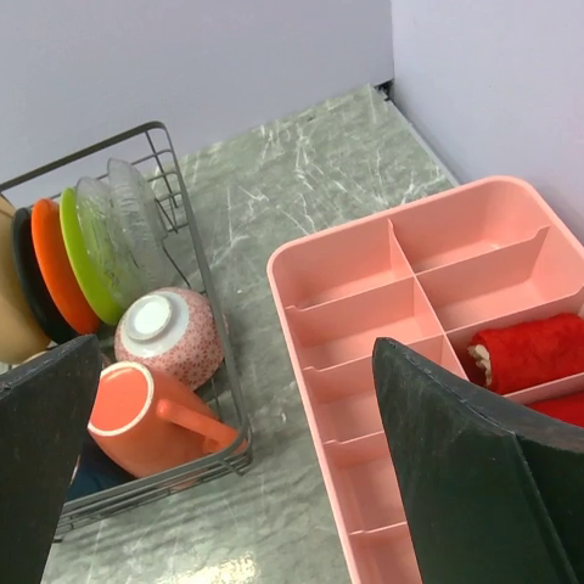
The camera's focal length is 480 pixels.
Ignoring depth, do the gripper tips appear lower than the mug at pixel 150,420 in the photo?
no

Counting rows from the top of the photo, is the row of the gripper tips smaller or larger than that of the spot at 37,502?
smaller

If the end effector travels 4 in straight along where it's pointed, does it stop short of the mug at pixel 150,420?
no

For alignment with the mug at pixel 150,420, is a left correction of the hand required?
yes

